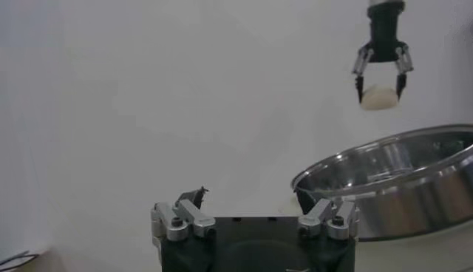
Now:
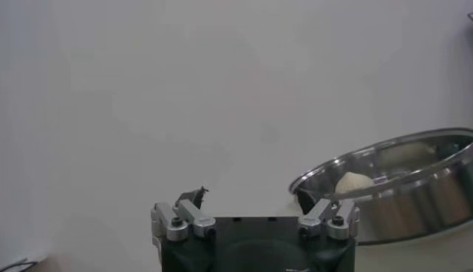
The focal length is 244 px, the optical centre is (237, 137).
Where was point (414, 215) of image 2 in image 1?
[417, 212]
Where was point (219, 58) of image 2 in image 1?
[221, 51]
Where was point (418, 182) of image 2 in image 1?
[423, 180]
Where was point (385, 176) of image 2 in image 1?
[388, 172]
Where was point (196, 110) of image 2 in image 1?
[198, 104]
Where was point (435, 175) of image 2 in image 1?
[440, 173]
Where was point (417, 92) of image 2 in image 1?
[421, 87]
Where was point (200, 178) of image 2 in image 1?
[201, 172]
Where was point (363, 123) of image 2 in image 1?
[366, 119]
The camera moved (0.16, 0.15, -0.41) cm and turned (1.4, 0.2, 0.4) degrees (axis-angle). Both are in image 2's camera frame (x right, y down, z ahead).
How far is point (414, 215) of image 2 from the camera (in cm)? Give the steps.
In image 1: (417, 212)
Lens distortion: small
Without the rotation = (417, 212) rotated by (-1.4, -0.2, -0.4) degrees = (418, 217)
Parallax in x = 418 − 414 = 4 px, too small to triangulate
Depth by eye ≈ 28.8 cm
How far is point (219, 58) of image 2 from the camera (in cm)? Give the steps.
In image 1: (221, 51)
Lens distortion: small
Without the rotation = (221, 51) rotated by (-1.4, -0.2, -0.4) degrees = (220, 58)
Parallax in x = 220 − 219 = 1 px, too small to triangulate
Depth by eye ≈ 70.8 cm
